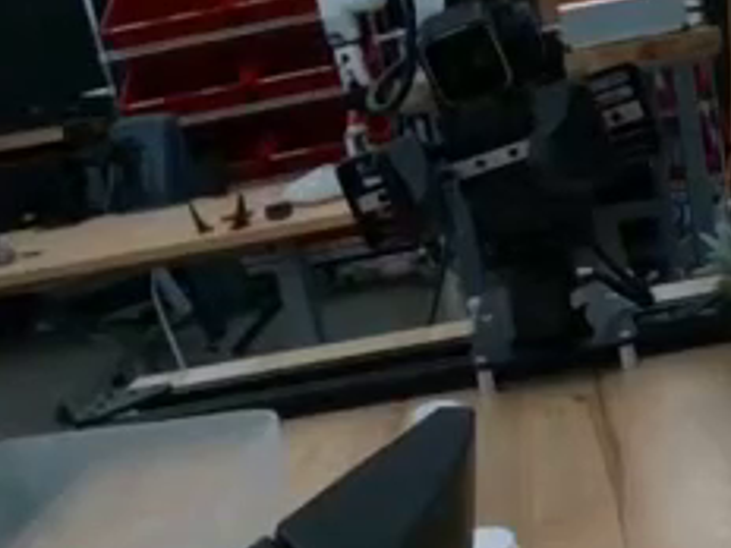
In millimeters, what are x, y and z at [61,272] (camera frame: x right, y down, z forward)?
(-646, -2, 2379)

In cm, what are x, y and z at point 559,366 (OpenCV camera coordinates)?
(14.3, 6.8, 73.4)

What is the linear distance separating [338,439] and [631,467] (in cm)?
24.2

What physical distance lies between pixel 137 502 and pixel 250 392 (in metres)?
0.222

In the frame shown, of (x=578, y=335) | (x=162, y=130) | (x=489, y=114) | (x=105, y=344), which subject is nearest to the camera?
(x=489, y=114)

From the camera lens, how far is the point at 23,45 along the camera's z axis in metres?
4.999

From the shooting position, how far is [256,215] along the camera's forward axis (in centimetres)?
239.2

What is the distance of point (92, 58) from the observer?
4.968m

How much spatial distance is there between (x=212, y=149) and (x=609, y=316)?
3284 millimetres

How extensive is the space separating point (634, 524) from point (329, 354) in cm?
41.5

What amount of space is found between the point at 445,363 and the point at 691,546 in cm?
33.9

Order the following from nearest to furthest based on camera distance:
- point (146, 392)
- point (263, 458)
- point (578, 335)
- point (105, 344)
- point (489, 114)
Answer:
point (263, 458) → point (489, 114) → point (578, 335) → point (146, 392) → point (105, 344)

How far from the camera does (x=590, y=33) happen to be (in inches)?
89.67

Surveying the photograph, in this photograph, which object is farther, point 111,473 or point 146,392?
point 146,392

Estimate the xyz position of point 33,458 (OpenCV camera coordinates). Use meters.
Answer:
(-0.194, 0.111, 0.653)

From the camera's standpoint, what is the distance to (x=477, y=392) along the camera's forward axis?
74.3 centimetres

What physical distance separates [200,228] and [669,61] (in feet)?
3.747

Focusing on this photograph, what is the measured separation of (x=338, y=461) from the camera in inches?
27.26

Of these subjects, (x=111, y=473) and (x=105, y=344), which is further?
(x=105, y=344)

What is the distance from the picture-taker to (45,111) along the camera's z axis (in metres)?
4.975

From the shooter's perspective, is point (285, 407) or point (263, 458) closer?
point (263, 458)

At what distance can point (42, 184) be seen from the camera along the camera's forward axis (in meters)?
3.570

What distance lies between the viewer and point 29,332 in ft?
14.654
